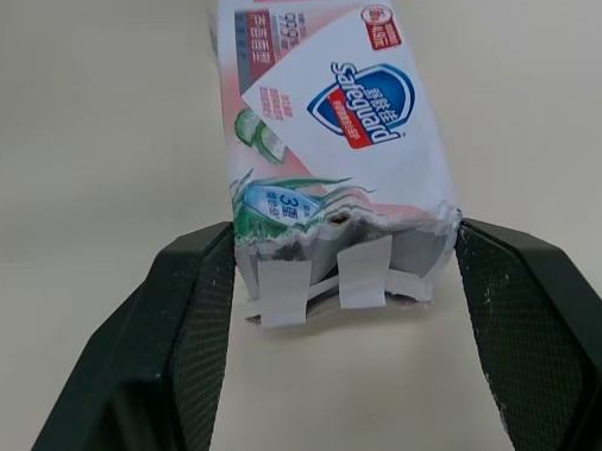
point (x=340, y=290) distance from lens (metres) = 0.108
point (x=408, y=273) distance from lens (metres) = 0.106
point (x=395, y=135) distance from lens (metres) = 0.108
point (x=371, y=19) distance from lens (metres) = 0.131
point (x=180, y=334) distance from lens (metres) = 0.063
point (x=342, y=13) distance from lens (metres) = 0.133
